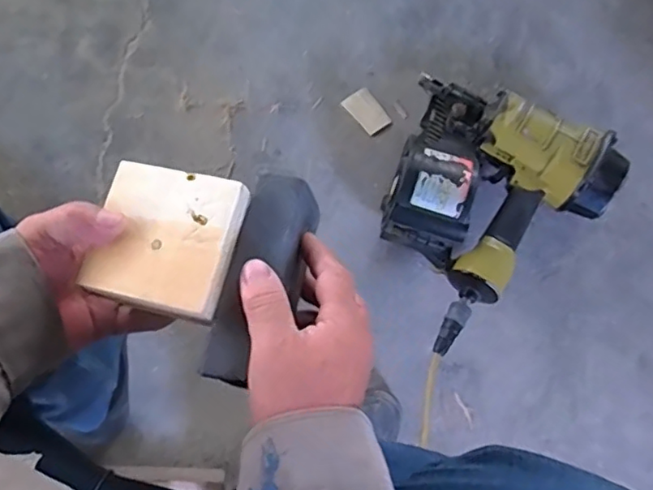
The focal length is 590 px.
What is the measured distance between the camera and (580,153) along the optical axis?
31.82 inches

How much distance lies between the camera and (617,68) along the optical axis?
981mm

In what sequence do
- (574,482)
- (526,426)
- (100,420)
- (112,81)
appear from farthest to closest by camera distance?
(112,81), (526,426), (100,420), (574,482)

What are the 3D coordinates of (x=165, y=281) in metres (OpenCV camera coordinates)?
(-0.102, 0.023, 0.370)

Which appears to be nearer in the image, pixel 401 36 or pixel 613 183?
pixel 613 183

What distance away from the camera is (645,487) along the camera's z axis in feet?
2.629

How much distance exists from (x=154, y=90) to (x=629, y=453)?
33.70 inches

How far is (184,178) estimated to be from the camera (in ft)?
1.288

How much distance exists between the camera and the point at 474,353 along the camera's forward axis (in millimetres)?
824

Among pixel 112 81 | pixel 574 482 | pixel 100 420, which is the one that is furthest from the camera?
pixel 112 81

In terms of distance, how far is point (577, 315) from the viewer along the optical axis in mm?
861

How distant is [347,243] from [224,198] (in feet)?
1.591

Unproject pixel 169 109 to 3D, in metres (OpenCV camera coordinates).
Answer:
(-0.240, -0.206, 0.888)

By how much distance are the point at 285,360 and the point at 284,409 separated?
0.027m

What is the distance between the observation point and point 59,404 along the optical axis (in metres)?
0.622

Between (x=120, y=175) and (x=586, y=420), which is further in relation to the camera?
(x=586, y=420)

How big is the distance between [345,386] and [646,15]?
3.165ft

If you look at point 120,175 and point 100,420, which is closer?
point 120,175

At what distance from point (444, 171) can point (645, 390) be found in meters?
0.420

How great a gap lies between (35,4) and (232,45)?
332mm

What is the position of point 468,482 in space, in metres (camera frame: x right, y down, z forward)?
(0.093, 0.156, 0.393)

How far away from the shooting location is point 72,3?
947mm

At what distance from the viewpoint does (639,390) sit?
0.833 meters
